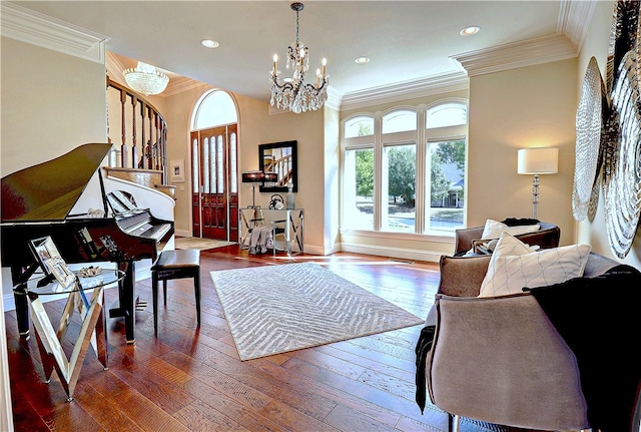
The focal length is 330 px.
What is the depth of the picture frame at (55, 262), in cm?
209.0
